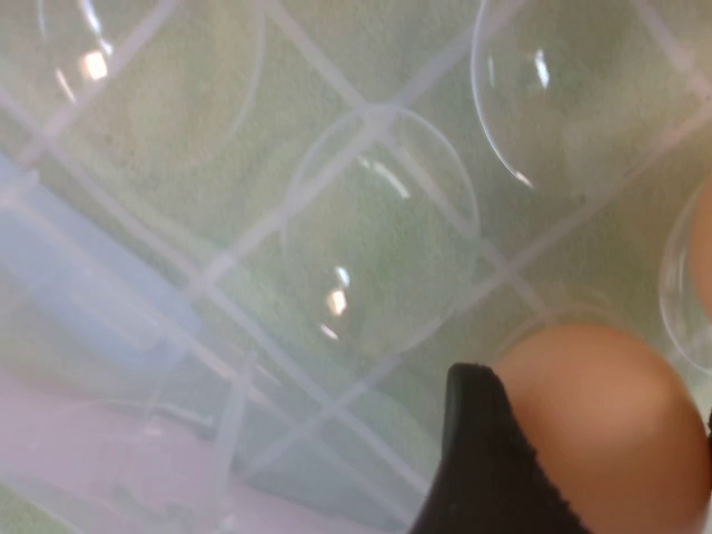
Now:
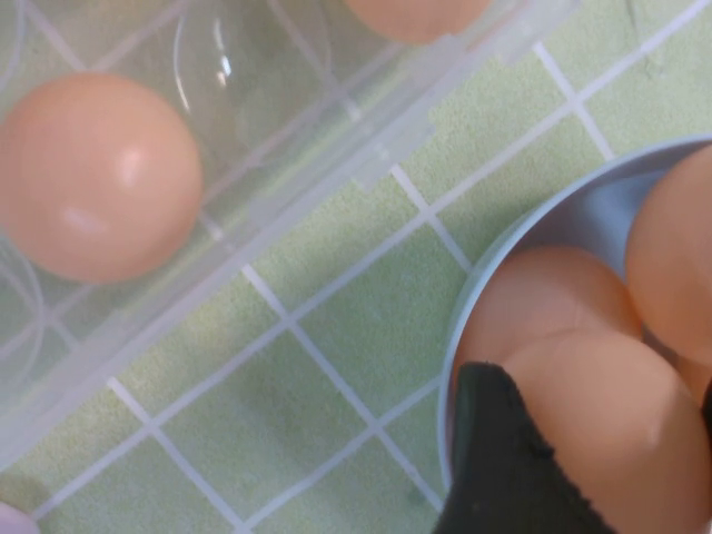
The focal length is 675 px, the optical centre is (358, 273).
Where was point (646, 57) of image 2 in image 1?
out of view
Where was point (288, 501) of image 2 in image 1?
out of view
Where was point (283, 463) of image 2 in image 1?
out of view
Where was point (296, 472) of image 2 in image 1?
out of view
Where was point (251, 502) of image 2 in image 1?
out of view
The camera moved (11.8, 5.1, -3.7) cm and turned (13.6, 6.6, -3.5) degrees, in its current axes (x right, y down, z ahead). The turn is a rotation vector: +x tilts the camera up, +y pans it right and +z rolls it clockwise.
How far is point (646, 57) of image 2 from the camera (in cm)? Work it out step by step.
Match in image 1: out of view, so can't triangulate
Depth: about 18.7 cm
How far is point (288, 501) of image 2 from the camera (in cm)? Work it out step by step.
Match in image 1: out of view, so can't triangulate
Depth: about 19.8 cm
